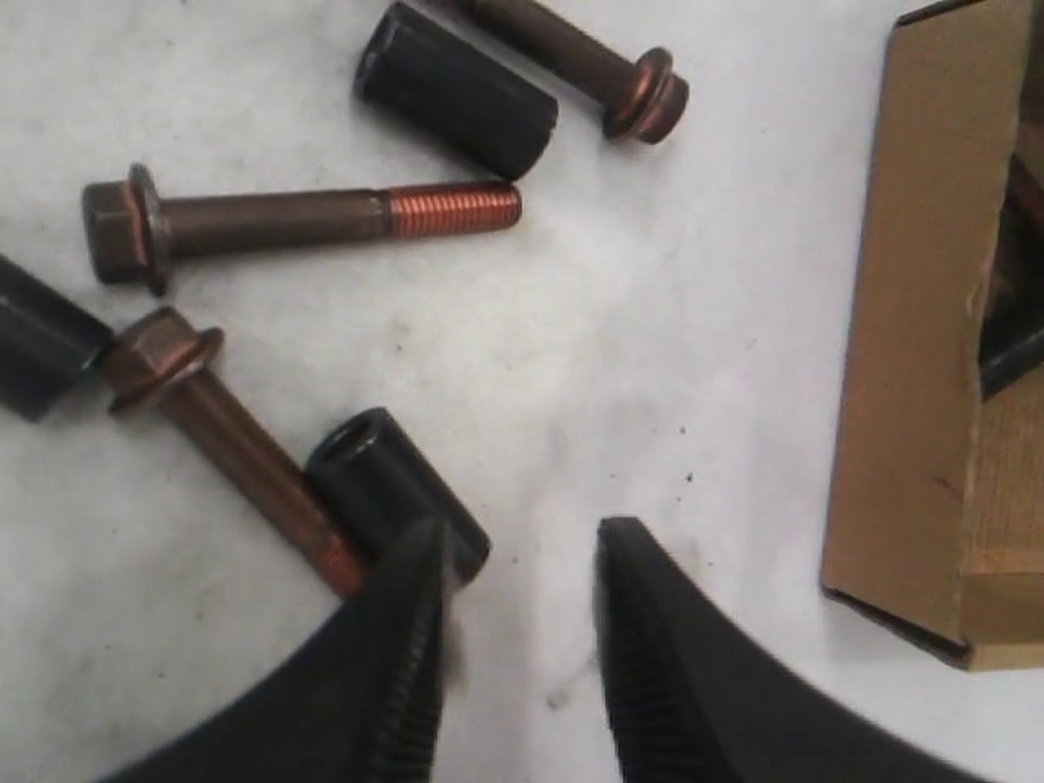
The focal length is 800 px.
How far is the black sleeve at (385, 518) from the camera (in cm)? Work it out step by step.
Physical size ≈ 1.8 cm
Endpoints: (356, 542), (437, 477)
Size in the image = √((437 - 356)² + (542 - 477)²) = 104 px
Depth = focal length × physical size / size in the image = 800 × 1.8 / 104 = 13.8 cm
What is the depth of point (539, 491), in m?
0.170
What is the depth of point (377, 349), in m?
0.152
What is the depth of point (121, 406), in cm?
12.2
